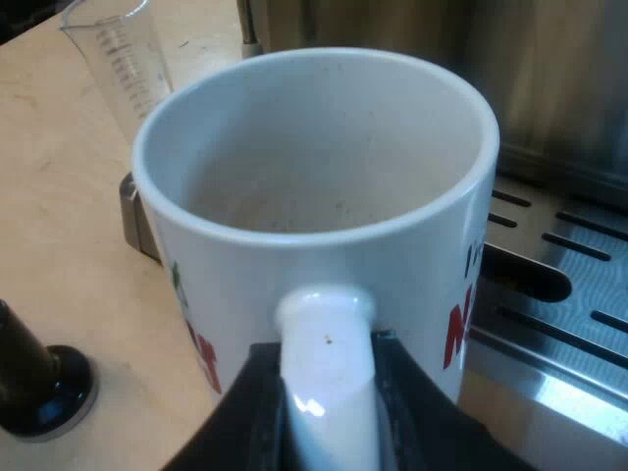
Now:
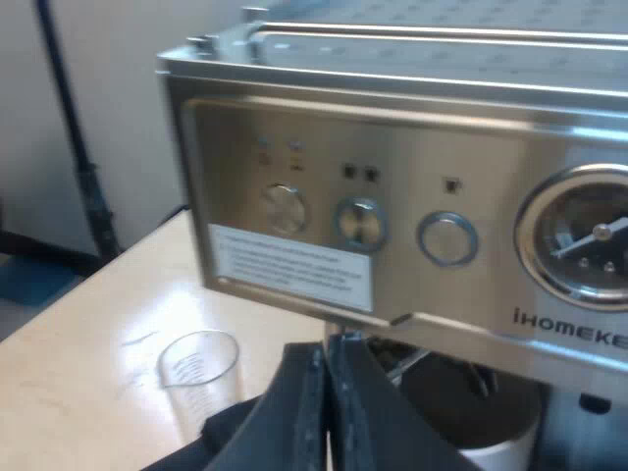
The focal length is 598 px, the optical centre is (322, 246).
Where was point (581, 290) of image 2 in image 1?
out of view
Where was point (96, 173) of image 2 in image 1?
out of view
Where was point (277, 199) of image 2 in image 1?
out of view
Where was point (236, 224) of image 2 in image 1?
out of view
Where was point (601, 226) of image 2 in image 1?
out of view
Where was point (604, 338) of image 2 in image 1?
out of view
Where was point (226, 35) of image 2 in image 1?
out of view
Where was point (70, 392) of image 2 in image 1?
[44, 89]
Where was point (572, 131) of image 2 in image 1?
out of view
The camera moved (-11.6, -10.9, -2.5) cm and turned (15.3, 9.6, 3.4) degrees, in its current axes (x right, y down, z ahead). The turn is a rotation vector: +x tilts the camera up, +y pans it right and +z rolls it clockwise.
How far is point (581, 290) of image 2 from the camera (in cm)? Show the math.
In image 1: out of view, so can't triangulate
Depth by eye ~ 18.1 cm
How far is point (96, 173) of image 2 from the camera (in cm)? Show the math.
In image 1: out of view, so can't triangulate
Depth by eye ~ 121.1 cm
